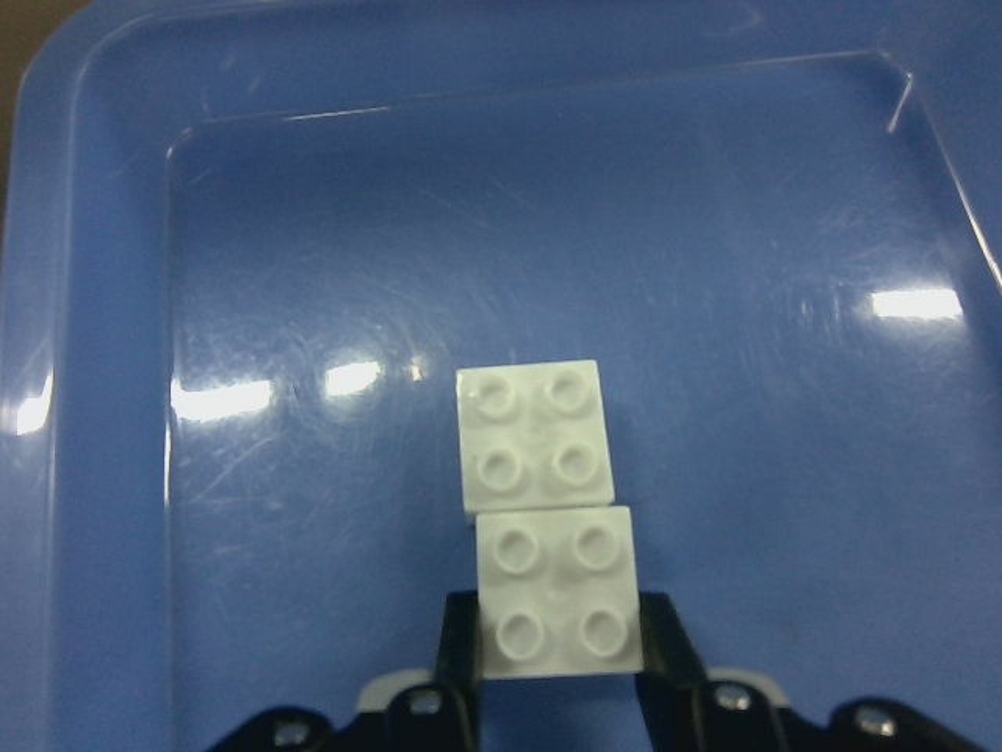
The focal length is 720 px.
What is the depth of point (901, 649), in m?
0.160
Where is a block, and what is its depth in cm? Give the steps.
Position in the image: (555, 571)
Edge pixels: (554, 511), (563, 674)
Size in the image = √((563 - 554)² + (674 - 511)²) = 163 px
Physical size ≈ 3.0 cm
Distance from the camera = focal length × physical size / size in the image = 720 × 3.0 / 163 = 13.3 cm
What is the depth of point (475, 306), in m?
0.186
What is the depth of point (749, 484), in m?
0.172
